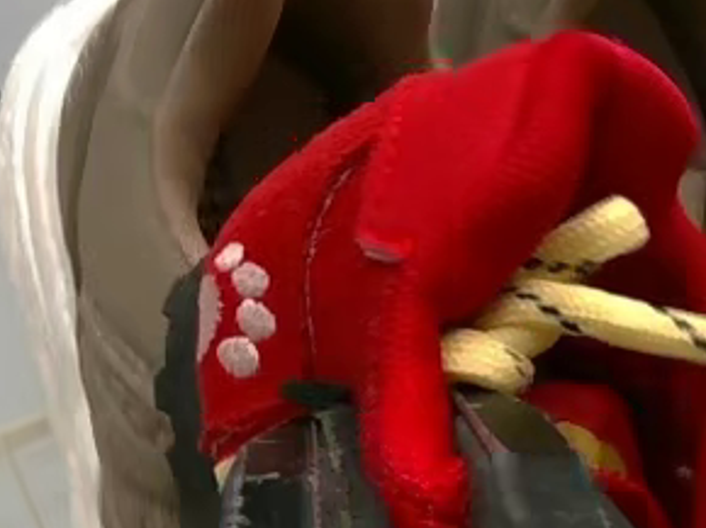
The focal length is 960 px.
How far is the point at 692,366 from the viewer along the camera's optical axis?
0.315 ft

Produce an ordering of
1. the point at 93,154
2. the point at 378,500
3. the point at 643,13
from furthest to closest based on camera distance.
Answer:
the point at 643,13, the point at 93,154, the point at 378,500

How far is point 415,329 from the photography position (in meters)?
0.085

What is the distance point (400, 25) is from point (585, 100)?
0.291 ft

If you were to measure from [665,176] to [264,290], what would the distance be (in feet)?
0.139

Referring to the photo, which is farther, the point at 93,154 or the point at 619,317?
the point at 93,154

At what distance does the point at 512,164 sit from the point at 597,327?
1.8cm

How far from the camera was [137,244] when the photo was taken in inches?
6.04

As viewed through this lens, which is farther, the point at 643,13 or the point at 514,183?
the point at 643,13

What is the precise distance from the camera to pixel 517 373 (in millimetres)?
90

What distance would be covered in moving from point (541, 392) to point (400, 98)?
3.3 cm

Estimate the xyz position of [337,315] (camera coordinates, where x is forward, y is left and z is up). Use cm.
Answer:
(9.2, 0.1, -0.5)

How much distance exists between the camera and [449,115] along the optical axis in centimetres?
9.4

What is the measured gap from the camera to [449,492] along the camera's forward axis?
7.4cm

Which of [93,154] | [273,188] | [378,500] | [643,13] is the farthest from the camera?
[643,13]

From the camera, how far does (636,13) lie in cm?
22.7

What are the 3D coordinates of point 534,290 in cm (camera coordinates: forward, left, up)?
(9.3, -1.7, -0.3)

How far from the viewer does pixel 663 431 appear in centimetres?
10.1

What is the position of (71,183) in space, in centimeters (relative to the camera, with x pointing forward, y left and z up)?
(17.7, 5.1, 1.5)

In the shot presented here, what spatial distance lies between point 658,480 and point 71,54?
0.449ft

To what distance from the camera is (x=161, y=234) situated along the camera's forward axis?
15.1 cm
